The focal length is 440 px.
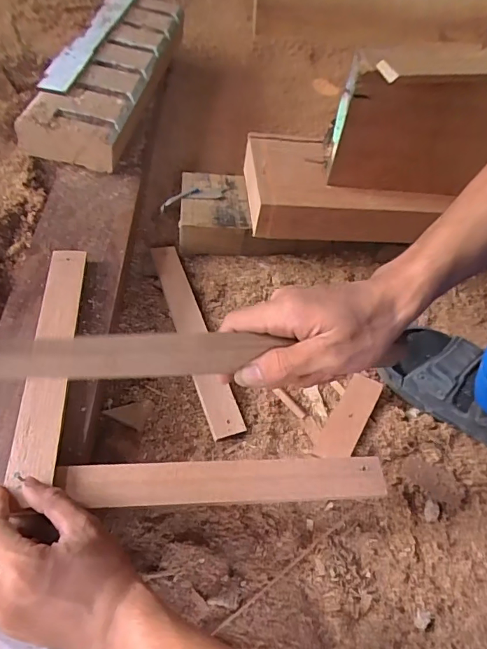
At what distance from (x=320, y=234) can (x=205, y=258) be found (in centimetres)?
16.8

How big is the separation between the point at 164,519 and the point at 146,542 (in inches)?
0.97

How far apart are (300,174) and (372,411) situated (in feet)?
1.069

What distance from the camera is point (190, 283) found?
0.618 metres

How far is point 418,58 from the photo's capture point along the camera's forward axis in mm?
1063

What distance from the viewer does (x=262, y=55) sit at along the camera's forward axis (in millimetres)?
1034

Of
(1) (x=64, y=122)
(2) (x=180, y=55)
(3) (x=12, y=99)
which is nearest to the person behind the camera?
(1) (x=64, y=122)

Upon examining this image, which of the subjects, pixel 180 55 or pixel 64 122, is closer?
pixel 64 122

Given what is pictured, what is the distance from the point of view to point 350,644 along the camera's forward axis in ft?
1.281

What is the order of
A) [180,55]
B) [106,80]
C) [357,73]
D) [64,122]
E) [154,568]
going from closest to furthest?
[154,568]
[357,73]
[64,122]
[106,80]
[180,55]

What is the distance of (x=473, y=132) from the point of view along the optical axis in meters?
0.535

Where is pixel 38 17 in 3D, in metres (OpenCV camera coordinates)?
(-0.465, -0.697, 0.995)

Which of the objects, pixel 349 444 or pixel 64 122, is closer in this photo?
pixel 349 444

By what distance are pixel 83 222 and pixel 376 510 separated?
489 millimetres

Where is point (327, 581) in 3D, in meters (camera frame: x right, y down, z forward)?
(0.077, 0.237, 0.412)

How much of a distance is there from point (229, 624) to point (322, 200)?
47.1cm

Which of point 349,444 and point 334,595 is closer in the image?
point 334,595

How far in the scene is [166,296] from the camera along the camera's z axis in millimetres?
598

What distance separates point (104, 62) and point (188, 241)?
1.185ft

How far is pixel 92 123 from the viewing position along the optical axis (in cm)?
62.8

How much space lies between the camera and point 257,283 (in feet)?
2.057

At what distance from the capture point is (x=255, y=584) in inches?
15.92

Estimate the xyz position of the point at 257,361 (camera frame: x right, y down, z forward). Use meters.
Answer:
(0.009, 0.025, 0.306)
